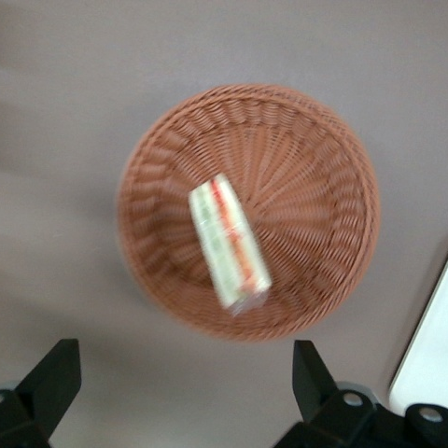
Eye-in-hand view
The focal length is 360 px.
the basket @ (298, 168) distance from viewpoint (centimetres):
43.1
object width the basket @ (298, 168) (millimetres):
289
